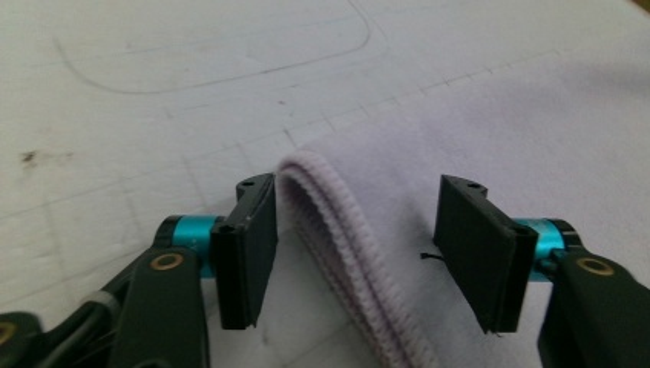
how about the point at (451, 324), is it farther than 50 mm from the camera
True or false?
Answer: True
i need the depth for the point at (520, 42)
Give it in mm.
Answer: 224 mm from the camera.
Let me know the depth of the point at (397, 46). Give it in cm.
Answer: It's about 18.3 cm away.
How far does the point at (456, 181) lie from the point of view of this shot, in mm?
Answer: About 94 mm from the camera.
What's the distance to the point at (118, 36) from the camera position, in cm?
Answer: It's 13.5 cm away.
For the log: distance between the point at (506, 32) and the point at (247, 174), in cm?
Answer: roughly 21.2 cm
